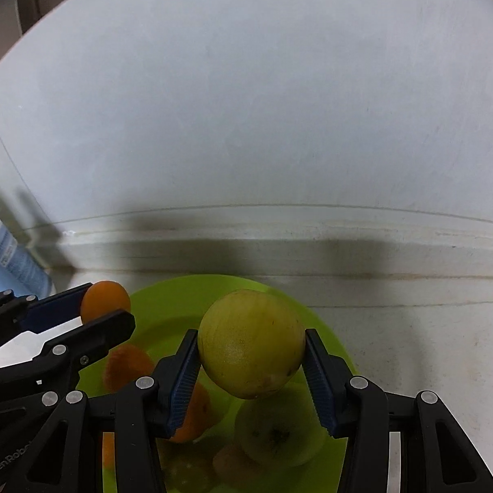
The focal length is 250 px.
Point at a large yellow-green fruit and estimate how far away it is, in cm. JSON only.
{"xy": [251, 336], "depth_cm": 9.3}
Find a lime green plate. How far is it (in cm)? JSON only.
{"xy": [169, 307], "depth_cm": 18.5}
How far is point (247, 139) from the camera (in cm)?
13.5
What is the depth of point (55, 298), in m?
0.113
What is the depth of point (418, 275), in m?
0.190
